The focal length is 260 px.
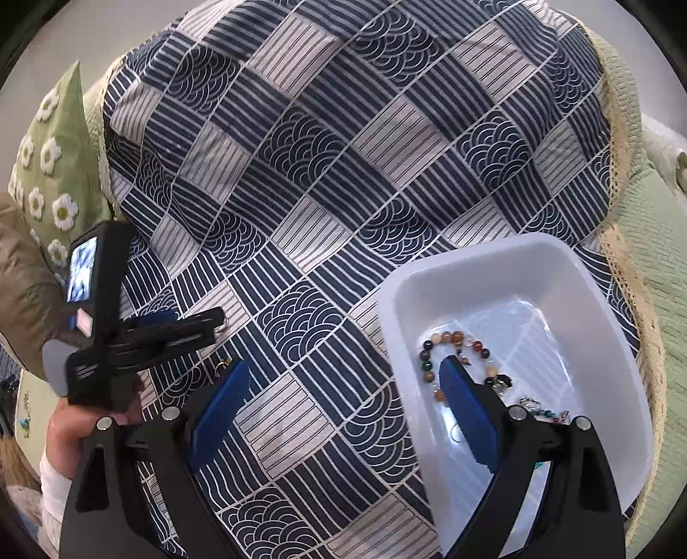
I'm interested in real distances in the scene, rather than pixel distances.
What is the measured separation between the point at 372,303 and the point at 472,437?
7.49 inches

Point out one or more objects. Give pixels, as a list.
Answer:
- green textured bedspread (661, 258)
- white plastic tub (573, 308)

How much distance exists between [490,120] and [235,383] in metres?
0.308

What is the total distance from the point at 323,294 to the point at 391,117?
196 mm

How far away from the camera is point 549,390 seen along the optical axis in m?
0.183

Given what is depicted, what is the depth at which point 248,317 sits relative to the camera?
27.6cm

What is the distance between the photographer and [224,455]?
194 mm

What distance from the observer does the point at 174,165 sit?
249 millimetres

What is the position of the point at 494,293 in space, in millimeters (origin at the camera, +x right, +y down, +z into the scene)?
(154, 7, 233)

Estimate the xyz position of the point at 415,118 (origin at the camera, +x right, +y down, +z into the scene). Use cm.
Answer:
(7.3, -16.5, 21.6)

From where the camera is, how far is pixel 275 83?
0.199 metres

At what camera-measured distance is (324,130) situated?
233mm

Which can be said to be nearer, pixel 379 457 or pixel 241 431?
pixel 379 457

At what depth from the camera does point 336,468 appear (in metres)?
0.182

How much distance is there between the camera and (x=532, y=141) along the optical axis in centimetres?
20.0

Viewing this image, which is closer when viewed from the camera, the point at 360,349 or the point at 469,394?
the point at 469,394

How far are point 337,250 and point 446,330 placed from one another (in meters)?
0.153

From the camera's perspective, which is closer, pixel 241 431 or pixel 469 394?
pixel 469 394
